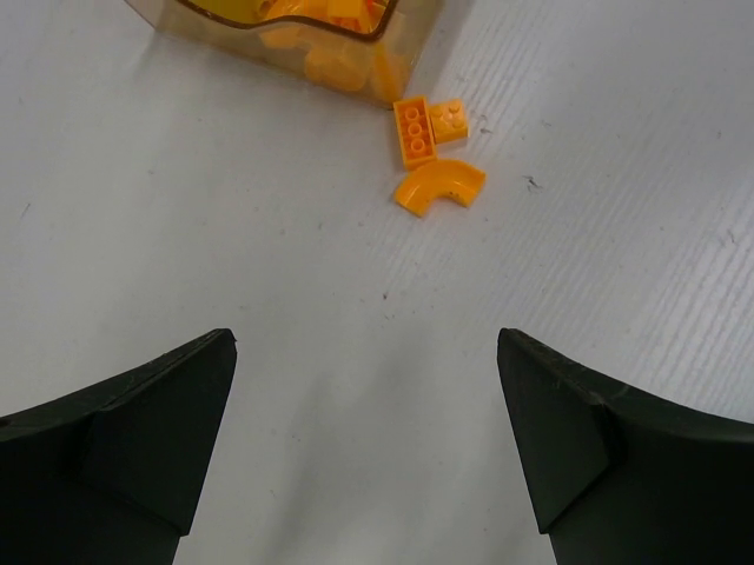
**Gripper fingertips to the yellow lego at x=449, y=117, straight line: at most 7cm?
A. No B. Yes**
A. No

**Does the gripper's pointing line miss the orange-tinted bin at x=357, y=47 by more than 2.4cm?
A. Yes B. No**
A. Yes

